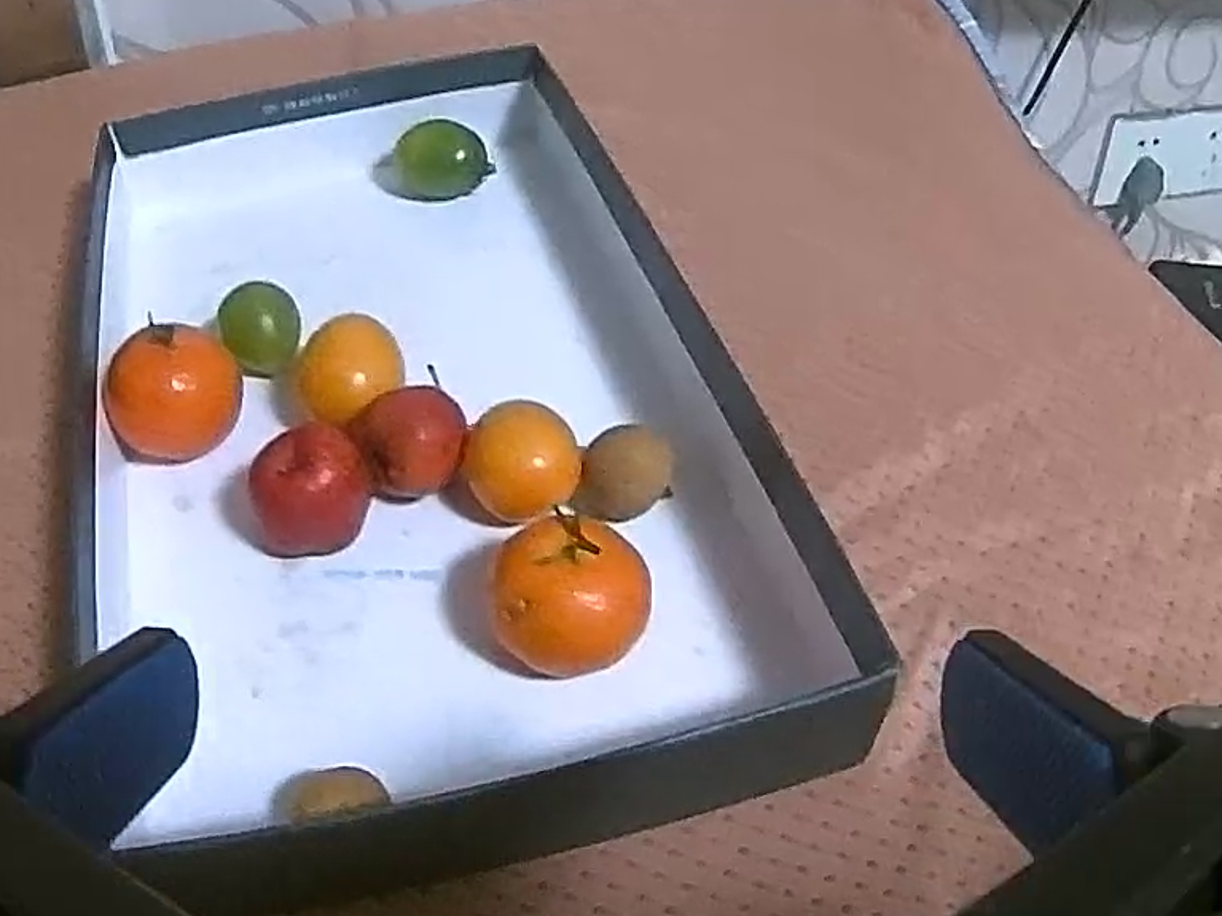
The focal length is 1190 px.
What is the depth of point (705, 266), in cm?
41.5
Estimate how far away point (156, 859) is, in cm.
20.9
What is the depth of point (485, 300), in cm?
39.7
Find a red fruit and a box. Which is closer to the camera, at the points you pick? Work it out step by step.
Red fruit: at (305, 483), depth ≈ 29.5 cm
Box: at (544, 290), depth ≈ 40.0 cm
Comparison: 29.5 < 40.0
Closer to the camera: red fruit
